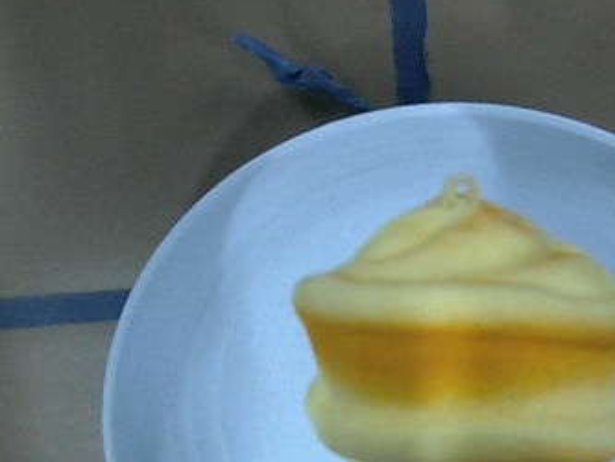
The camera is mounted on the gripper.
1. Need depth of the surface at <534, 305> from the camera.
13.2 cm.
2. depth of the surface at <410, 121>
Depth: 21.6 cm.
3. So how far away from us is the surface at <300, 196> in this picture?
It's 23.6 cm away.
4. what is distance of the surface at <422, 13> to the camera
Maybe 23.4 cm.
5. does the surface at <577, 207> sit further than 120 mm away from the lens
Yes.
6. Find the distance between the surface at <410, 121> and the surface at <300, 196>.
They're about 3.9 cm apart.
